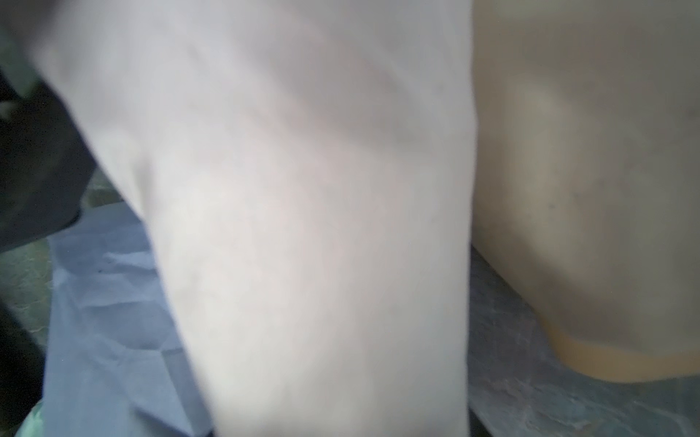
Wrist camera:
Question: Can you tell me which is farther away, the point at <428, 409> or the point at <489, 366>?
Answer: the point at <489, 366>

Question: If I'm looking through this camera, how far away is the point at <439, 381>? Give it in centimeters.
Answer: about 6.2 cm

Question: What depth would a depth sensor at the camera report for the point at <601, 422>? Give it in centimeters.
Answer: about 9.1 cm

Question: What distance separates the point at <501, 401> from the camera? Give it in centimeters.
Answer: about 9.6 cm

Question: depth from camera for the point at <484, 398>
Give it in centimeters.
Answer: about 9.7 cm

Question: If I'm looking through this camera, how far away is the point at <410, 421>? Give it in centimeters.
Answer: about 5.8 cm

